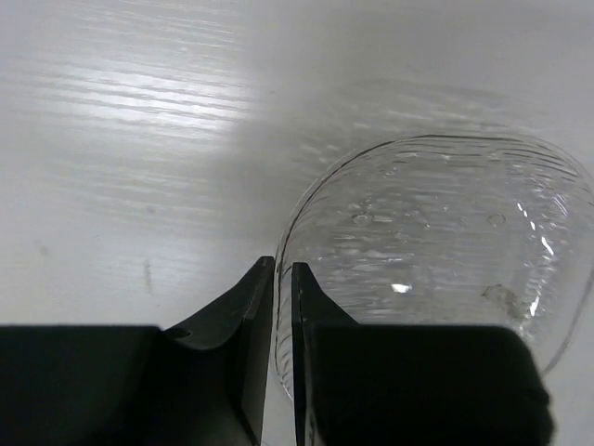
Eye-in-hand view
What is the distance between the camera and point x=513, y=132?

15.0 centimeters.

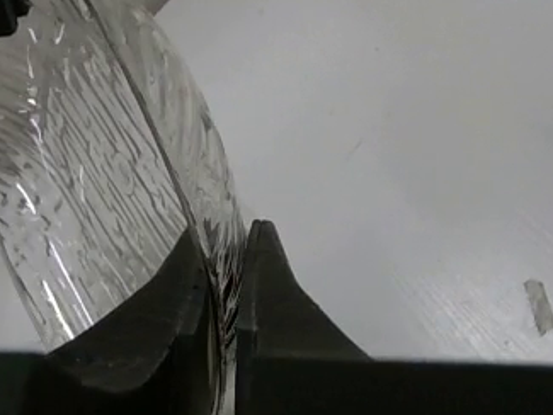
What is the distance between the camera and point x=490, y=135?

42.2 centimeters.

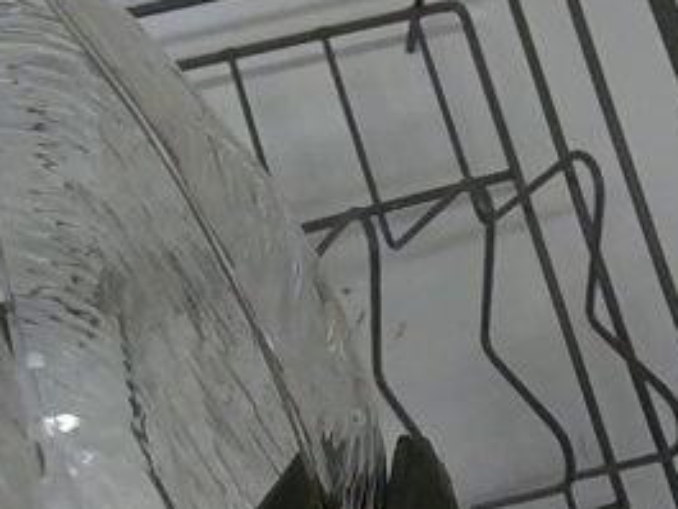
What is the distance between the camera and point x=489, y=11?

35.4 centimeters.

